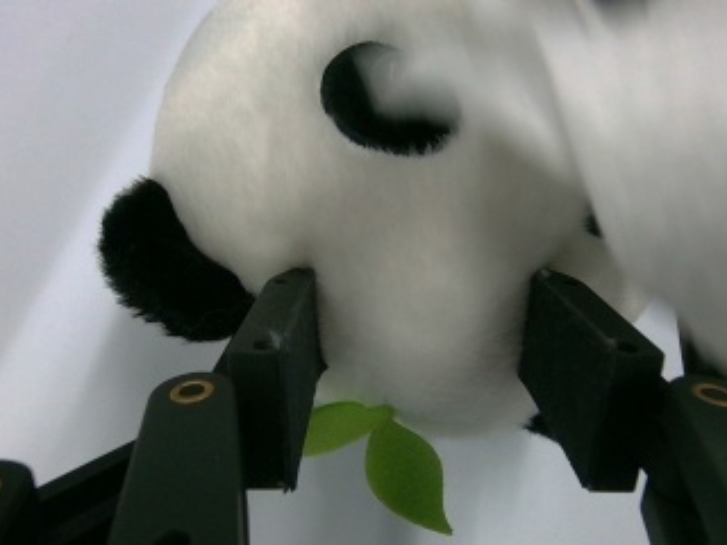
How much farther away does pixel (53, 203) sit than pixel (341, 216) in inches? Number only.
3.9
